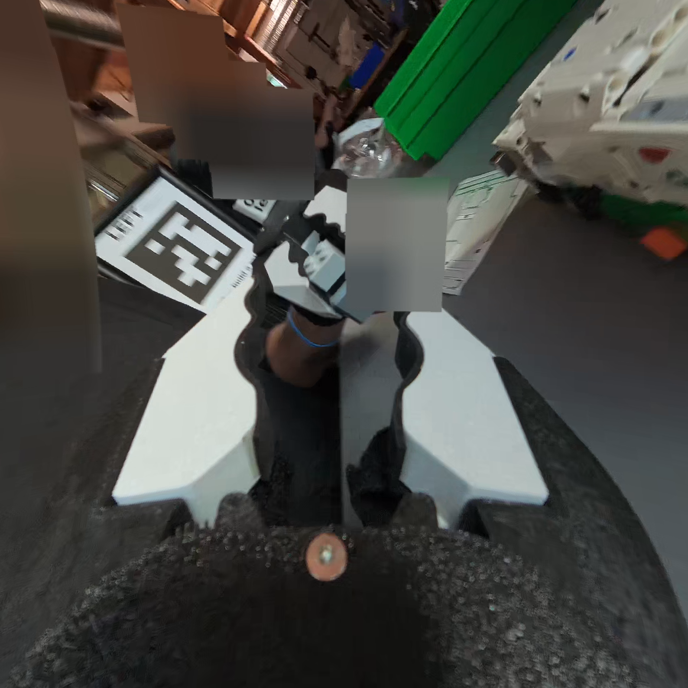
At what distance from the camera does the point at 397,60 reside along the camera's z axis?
2.432 meters

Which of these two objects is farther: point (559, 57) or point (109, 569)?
point (559, 57)

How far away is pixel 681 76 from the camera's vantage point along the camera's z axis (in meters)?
0.104

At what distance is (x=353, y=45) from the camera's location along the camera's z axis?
8.497 feet

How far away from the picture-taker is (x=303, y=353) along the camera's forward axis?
0.432 meters

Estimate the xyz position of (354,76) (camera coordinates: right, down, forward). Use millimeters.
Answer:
(67, -1920, 2336)

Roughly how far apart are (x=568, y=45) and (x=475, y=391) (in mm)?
178

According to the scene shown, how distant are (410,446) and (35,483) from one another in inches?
9.22

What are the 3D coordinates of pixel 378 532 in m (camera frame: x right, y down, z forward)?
(0.005, 0.029, 0.057)

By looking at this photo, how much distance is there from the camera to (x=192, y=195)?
645mm

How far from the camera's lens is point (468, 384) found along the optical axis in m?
0.086

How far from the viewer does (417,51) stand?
1.809 feet

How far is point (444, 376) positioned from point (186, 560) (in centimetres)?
6.4

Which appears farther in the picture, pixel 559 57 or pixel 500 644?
pixel 559 57

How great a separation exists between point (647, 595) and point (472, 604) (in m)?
0.027

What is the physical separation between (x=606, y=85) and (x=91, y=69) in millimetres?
4694

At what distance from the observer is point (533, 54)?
1.350 ft

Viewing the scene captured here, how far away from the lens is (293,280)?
187mm

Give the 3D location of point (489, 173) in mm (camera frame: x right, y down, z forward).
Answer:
(150, -180, 355)

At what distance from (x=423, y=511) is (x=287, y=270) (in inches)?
6.45
